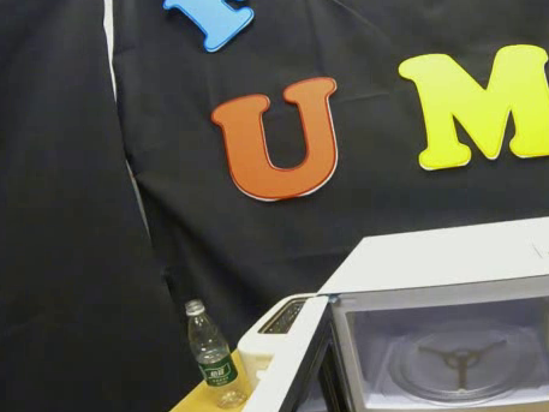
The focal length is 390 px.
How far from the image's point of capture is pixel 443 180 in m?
0.73

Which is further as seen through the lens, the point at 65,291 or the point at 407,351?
the point at 65,291

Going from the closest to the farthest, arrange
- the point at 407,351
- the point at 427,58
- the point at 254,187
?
the point at 407,351
the point at 427,58
the point at 254,187

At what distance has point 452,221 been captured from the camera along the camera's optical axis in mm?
733

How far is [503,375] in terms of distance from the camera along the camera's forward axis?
39.1 centimetres

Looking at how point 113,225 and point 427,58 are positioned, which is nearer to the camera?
point 427,58

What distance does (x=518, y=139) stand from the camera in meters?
0.66

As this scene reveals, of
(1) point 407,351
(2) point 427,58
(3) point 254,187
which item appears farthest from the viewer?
(3) point 254,187

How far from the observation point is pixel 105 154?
0.89m

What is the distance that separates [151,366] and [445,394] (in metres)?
0.75

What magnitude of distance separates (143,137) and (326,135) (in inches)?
18.06

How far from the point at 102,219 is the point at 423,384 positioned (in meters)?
0.79

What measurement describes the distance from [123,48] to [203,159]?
1.487ft

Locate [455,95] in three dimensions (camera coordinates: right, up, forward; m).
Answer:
(0.362, 0.274, 0.705)

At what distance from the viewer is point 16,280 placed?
69.7 cm

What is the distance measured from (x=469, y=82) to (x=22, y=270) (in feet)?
3.45

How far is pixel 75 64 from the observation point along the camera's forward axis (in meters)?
0.84

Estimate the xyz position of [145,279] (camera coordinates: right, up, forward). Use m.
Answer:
(-0.329, -0.199, 0.917)

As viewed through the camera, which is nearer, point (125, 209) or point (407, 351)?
point (407, 351)

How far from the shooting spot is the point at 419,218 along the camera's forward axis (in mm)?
759

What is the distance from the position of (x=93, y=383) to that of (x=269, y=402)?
76.2cm

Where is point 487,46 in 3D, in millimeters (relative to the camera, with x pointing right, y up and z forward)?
(427, 408, 663)

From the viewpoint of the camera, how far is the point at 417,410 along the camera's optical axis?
38.8 centimetres
